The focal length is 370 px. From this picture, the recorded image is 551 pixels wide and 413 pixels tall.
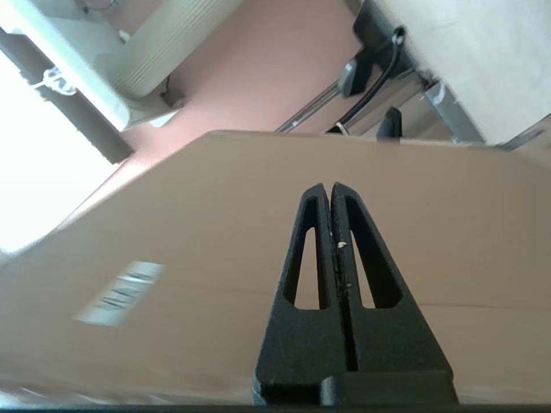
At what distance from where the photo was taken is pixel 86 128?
137.4cm

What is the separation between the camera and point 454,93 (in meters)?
0.81

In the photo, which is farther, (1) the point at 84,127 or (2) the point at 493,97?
(1) the point at 84,127

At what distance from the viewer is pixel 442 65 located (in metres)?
0.75

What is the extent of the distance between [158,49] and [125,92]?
0.16 meters

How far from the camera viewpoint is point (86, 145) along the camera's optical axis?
1.46 metres

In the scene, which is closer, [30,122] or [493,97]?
[493,97]

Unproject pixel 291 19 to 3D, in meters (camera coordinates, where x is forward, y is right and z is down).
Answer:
(1.324, 0.060, -0.672)

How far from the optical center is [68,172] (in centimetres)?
149.8

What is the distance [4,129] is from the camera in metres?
1.45

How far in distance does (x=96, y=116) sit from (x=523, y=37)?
1.41m

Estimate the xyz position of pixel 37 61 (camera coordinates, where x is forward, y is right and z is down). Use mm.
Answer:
(1323, -822, -501)

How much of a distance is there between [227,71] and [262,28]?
0.655 feet

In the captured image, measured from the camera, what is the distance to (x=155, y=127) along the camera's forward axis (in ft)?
4.83

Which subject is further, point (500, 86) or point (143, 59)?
point (143, 59)

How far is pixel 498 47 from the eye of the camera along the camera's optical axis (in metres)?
0.48

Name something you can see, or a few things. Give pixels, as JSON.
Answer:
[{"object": "white label", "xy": [121, 292]}]

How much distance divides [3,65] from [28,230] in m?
0.64
